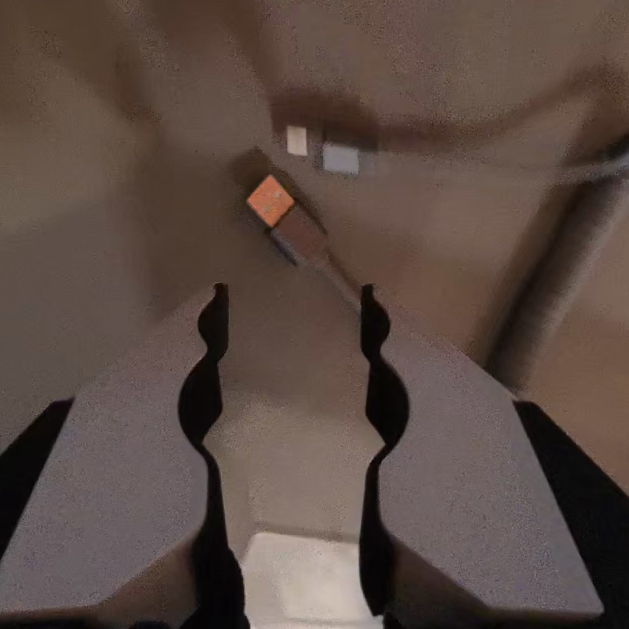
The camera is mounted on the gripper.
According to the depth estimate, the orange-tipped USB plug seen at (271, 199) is 0.175m from the camera.
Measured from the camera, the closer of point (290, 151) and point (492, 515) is point (492, 515).
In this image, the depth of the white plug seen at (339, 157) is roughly 0.183m.
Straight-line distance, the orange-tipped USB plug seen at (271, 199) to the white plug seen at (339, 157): 0.028m.
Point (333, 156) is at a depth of 0.182m.
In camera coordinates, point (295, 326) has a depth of 0.200m.
